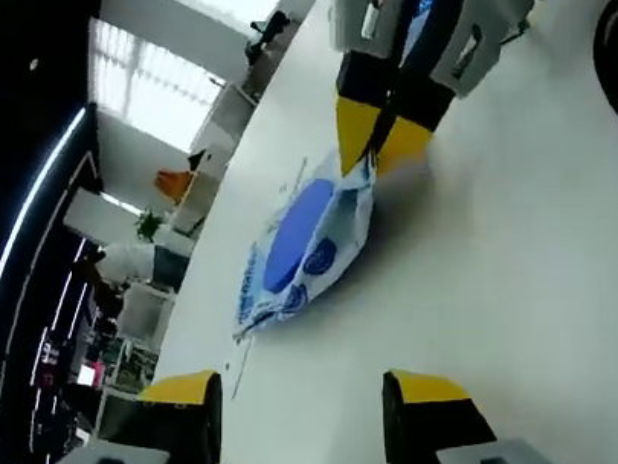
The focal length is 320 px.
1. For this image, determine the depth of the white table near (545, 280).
I'd say 10.6 cm.
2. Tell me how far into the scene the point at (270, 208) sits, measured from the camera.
Approximately 44.0 cm.
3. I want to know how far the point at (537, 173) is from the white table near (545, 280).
About 5.4 cm apart.
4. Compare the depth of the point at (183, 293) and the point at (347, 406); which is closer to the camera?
The point at (347, 406) is nearer.
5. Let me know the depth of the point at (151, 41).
Maybe 274.2 cm.
